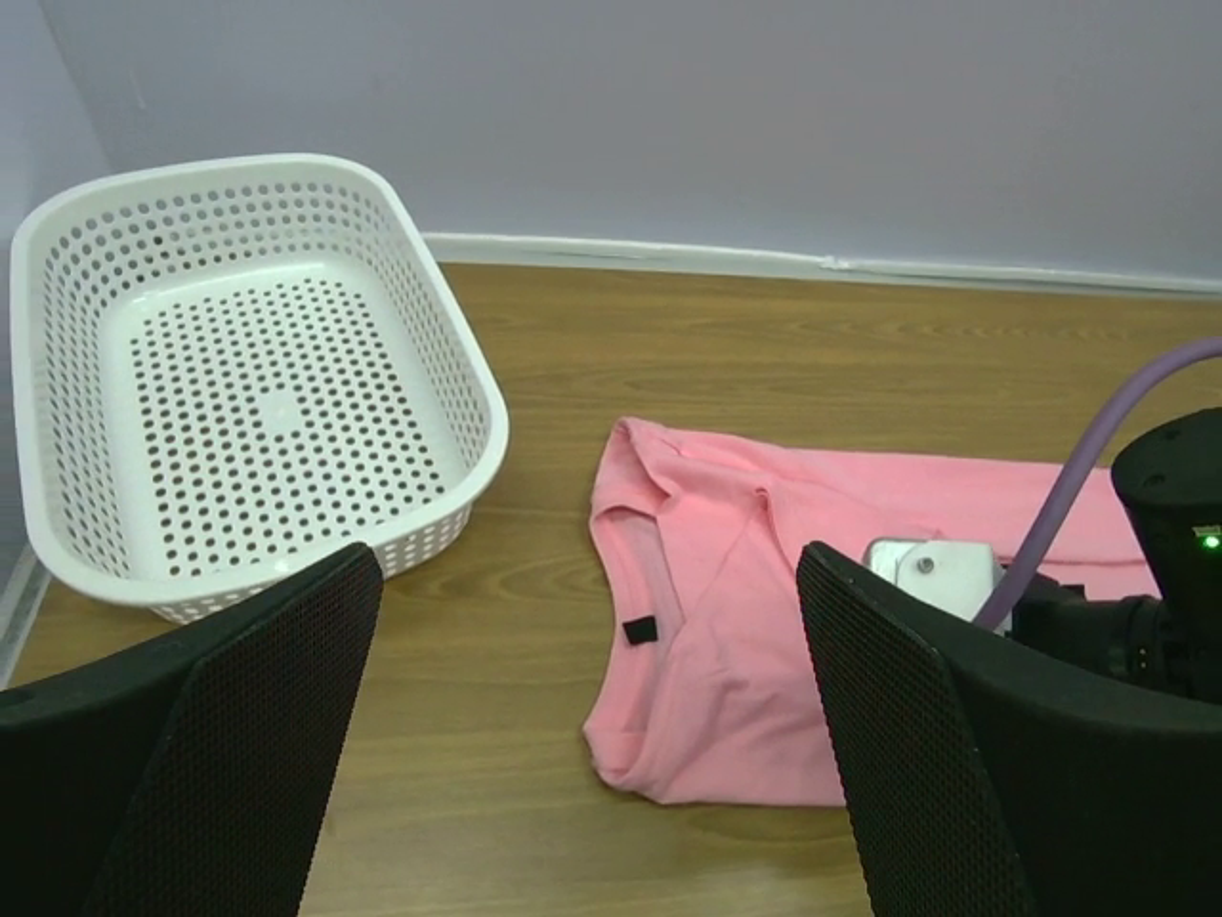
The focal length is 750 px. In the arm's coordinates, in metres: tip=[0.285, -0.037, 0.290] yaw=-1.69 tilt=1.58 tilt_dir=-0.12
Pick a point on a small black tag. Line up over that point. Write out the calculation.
Small black tag: pixel (642, 631)
Where the gripper would land: (533, 863)
Error right in the image ≈ 0.056 m
Error up in the image ≈ 0.127 m
Image right, in the arm's axes = (cos(yaw), sin(yaw)) = (cos(-1.69), sin(-1.69)) = (-0.119, -0.993)
Image up, in the arm's axes = (-sin(yaw), cos(yaw)) = (0.993, -0.119)
Move = error right × image right + error up × image up = 0.056 × (-0.119, -0.993) + 0.127 × (0.993, -0.119) = (0.119, -0.071) m
Target = tip + move = (0.285, -0.037) + (0.119, -0.071) = (0.404, -0.108) m
Length of the move = √(0.119² + (-0.071)²) = 0.139 m
Lined up to begin with (within 0.02 m)? 0.139 ≥ 0.02, so no
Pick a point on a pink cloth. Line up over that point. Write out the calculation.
Pink cloth: pixel (707, 715)
Where the gripper would land: (533, 863)
Error right in the image ≈ 0.092 m
Error up in the image ≈ 0.076 m
Image right, in the arm's axes = (cos(yaw), sin(yaw)) = (cos(-1.69), sin(-1.69)) = (-0.119, -0.993)
Image up, in the arm's axes = (-sin(yaw), cos(yaw)) = (0.993, -0.119)
Move = error right × image right + error up × image up = 0.092 × (-0.119, -0.993) + 0.076 × (0.993, -0.119) = (0.065, -0.100) m
Target = tip + move = (0.285, -0.037) + (0.065, -0.100) = (0.350, -0.137) m
Length of the move = √(0.065² + (-0.100)²) = 0.119 m
Lined up to begin with (within 0.02 m)? 0.119 ≥ 0.02, so no
